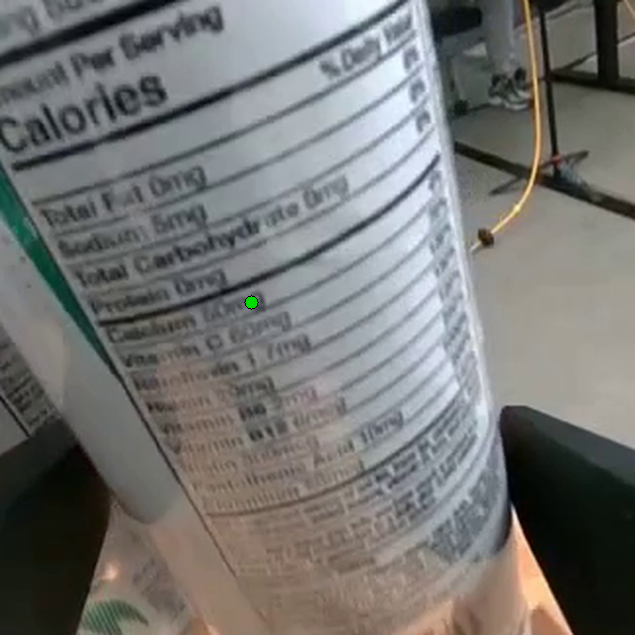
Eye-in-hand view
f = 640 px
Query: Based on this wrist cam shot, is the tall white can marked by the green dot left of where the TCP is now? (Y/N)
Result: Y.
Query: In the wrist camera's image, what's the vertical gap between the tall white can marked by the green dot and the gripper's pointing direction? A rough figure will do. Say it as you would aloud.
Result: Up: three centimetres.
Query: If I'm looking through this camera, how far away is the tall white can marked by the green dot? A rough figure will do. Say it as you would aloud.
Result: Six centimetres.
